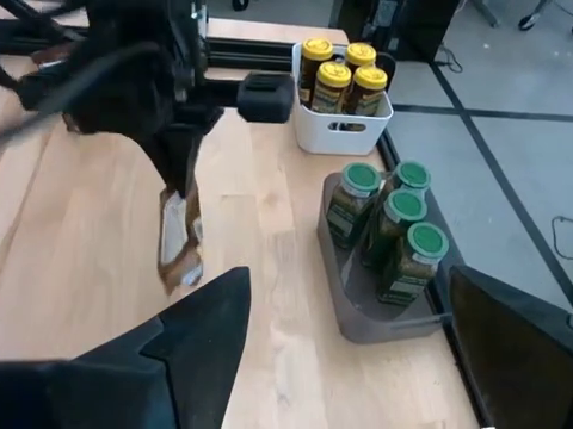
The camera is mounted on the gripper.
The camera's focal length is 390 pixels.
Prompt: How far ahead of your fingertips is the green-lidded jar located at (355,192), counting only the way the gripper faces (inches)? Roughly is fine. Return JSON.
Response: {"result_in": 12}

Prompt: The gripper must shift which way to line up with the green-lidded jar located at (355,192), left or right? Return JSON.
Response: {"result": "right"}

